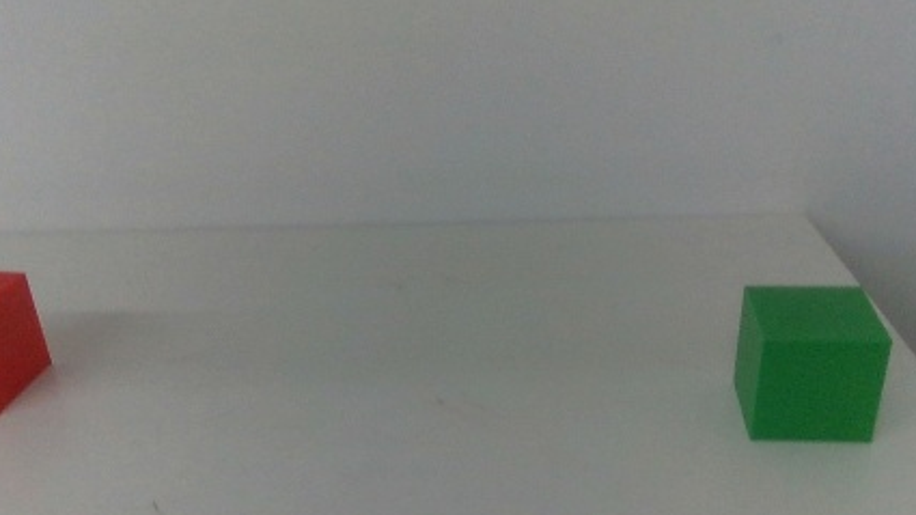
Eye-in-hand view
(1) Is the green cube's width bigger than 9 cm? Write 1 for yes and 0 for no.
Solution: 0
(2) Could you estimate how far the green cube is from the camera? Answer in cm. Round it. Leave out the unit.
Solution: 40
